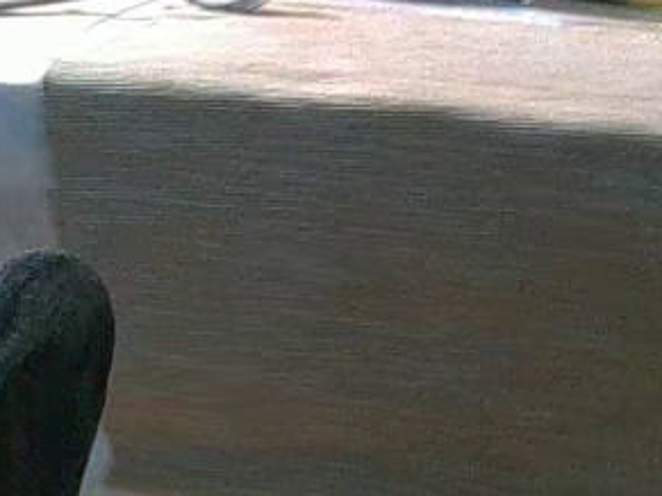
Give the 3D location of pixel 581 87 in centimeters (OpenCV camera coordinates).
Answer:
(7.9, -5.1, 28.8)

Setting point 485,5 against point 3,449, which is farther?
point 485,5

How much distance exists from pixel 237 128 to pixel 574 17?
26.8cm

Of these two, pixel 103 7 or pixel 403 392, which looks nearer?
pixel 403 392

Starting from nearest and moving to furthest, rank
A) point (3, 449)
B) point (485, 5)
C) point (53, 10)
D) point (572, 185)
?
1. point (3, 449)
2. point (572, 185)
3. point (53, 10)
4. point (485, 5)

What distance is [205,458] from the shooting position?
12.41 inches

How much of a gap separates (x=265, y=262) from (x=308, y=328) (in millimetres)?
25

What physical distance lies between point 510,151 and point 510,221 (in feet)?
0.068

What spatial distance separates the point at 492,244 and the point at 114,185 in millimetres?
113

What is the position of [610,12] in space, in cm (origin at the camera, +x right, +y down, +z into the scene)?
(15.3, -12.9, 49.8)

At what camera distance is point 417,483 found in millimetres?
304

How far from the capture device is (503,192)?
0.841 ft

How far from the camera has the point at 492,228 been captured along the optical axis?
26.1 centimetres

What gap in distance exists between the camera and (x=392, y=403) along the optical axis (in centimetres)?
29.1

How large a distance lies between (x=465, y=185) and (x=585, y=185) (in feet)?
0.108

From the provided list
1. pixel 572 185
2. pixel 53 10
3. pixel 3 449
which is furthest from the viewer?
pixel 53 10

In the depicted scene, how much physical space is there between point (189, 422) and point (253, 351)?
0.039 metres

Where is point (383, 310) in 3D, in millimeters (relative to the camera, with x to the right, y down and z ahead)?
(16, 19, 277)

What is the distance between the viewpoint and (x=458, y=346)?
10.96 inches

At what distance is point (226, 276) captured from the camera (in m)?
0.281

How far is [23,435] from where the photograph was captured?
0.074 m

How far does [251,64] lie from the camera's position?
0.958 ft

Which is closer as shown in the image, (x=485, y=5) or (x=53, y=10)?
(x=53, y=10)
